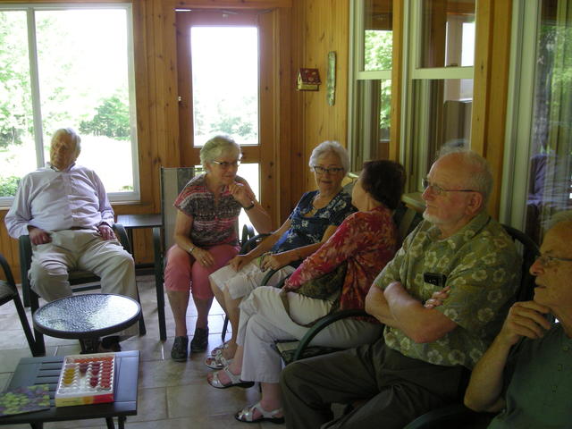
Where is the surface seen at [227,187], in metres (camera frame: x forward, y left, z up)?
(3.48, 0.33, 0.16)

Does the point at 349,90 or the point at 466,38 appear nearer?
the point at 466,38

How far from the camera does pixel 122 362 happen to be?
229cm

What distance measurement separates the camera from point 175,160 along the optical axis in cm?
486

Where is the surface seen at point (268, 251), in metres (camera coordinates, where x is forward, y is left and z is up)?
(3.35, 0.10, -0.20)

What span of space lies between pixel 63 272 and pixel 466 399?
8.06 ft

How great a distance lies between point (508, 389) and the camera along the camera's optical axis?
5.30ft

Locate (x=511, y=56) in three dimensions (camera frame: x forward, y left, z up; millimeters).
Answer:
(2176, -805, 563)

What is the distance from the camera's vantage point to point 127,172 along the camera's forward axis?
4922 millimetres

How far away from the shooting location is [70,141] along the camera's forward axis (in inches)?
149

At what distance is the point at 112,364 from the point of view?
7.29 feet

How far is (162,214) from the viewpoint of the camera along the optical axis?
4.25 metres

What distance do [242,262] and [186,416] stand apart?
85 cm

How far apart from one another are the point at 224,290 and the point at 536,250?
162 centimetres

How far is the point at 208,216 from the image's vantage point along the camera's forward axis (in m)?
3.48

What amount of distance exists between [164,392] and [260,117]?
2700mm

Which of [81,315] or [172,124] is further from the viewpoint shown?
[172,124]

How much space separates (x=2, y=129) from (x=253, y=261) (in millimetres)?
2628

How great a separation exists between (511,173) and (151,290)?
308 centimetres

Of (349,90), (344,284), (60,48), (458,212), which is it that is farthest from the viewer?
(60,48)

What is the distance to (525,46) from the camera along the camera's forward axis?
2121 mm

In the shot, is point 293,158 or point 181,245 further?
point 293,158

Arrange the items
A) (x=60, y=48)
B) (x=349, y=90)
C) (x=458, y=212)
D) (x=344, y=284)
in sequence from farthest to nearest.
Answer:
(x=60, y=48) > (x=349, y=90) > (x=344, y=284) > (x=458, y=212)
